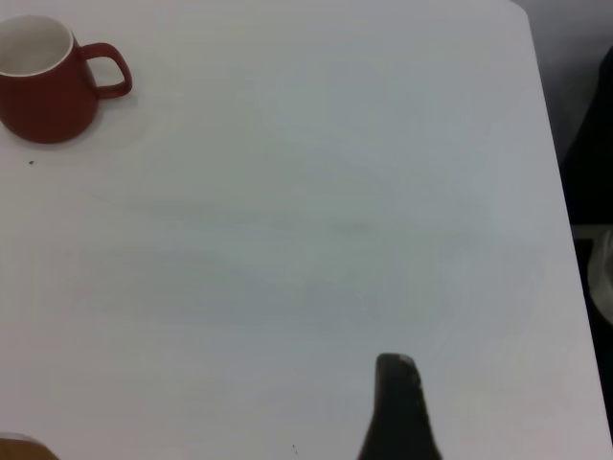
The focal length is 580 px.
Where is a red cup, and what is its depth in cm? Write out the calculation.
Position in the image: (48, 86)
Edge pixels: (66, 27), (66, 140)
Size in pixels = 140 - 27 = 113 px
Real size ≈ 10.1 cm
Depth = focal length · real size / size in pixels = 580 · 10.1 / 113 = 51.8 cm
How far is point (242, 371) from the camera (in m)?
0.463
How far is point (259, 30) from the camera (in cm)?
65.7
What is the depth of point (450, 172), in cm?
57.3
